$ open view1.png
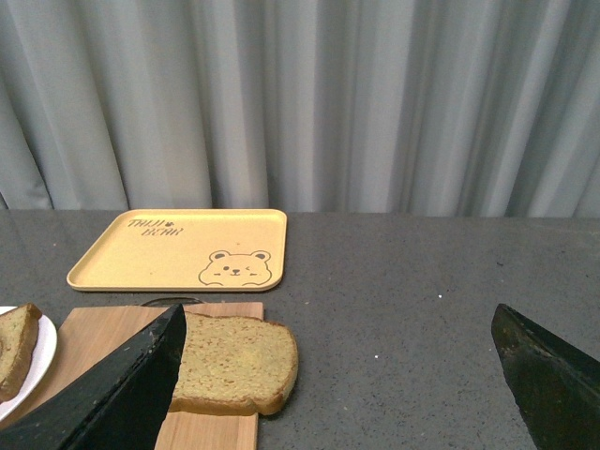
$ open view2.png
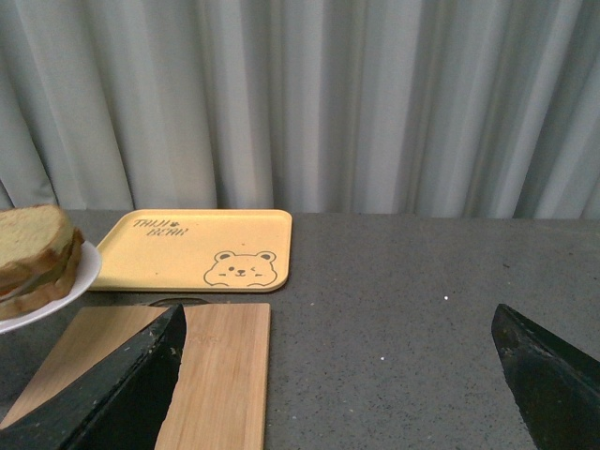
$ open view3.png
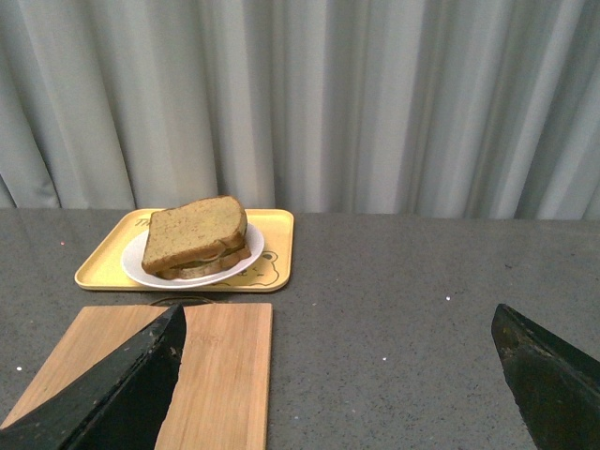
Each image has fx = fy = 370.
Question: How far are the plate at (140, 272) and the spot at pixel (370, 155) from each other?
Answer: Close to 43.9 cm.

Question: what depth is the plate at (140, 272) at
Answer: 51.2 cm.

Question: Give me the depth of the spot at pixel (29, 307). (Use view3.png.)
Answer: Maybe 49.6 cm.

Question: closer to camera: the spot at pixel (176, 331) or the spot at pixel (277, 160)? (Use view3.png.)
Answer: The nearer one is the spot at pixel (176, 331).

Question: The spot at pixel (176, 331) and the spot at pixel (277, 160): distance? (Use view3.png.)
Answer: Straight line: 64.1 cm.

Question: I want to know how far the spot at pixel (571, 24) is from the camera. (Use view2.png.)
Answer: It's roughly 55.1 cm from the lens.

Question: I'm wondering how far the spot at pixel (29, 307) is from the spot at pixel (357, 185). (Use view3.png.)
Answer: About 56.5 cm apart.

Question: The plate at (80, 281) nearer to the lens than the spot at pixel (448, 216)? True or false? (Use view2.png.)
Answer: true

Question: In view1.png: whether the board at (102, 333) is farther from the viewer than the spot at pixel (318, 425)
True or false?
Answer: true

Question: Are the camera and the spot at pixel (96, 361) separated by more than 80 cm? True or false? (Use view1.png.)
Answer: false

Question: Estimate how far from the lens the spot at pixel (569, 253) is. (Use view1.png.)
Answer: Estimated at 60.1 cm.

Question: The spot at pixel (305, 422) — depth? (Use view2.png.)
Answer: It's roughly 35.0 cm from the lens.

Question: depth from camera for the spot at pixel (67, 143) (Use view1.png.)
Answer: Around 63.9 cm.

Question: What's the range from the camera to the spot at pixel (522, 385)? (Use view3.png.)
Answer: Approximately 8.7 cm.

